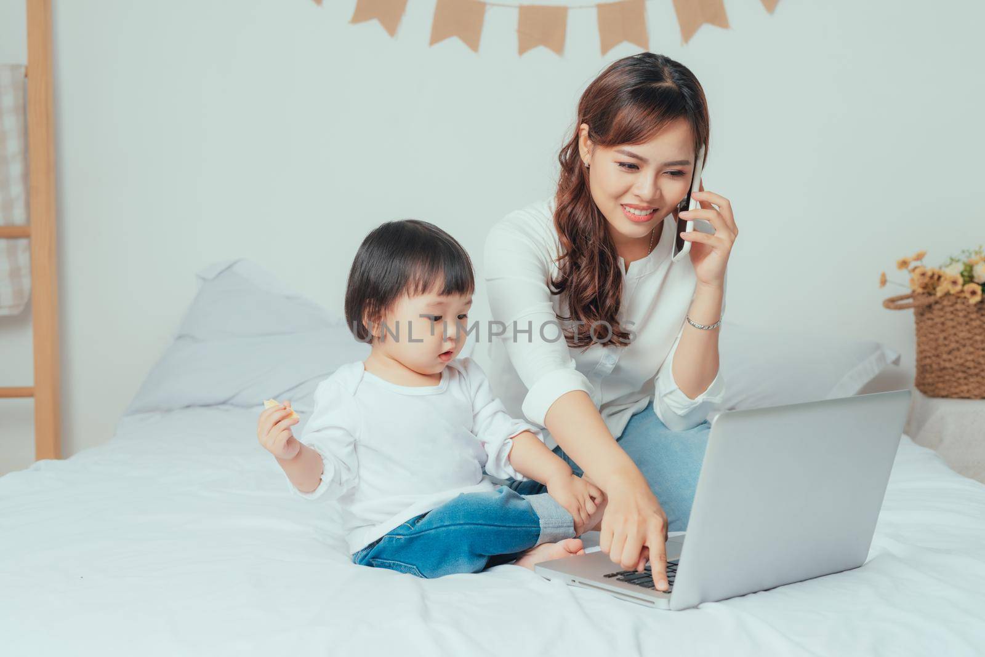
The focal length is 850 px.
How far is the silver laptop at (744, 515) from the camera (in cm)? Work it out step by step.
Opposite edges: (536, 567), (888, 484)
True span ≈ 35.1 cm
Span in the image = sqrt((888 - 536)^2 + (567 - 484)^2) = 362 px
Depth = focal length * true span / span in the image = 850 * 35.1 / 362 = 82.4 cm
